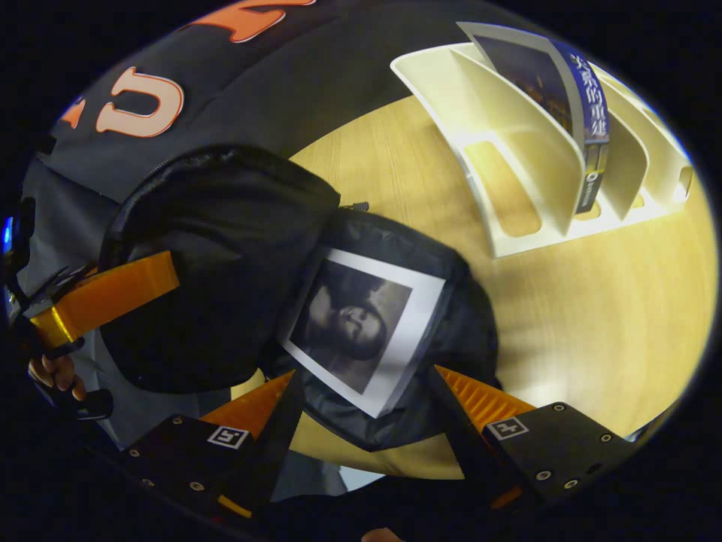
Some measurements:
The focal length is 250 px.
The z-distance from the camera to the point at column 420, row 193 is 305 millimetres.
From the look of it, the point at column 495, row 287 is 208 millimetres from the camera.
Straight-line distance, the point at column 420, row 193 to the point at column 562, row 273: 213 millimetres.
The range from the camera to the point at column 562, row 273 is 166 millimetres.
The z-distance from the camera to the point at column 477, row 388 is 101 millimetres.
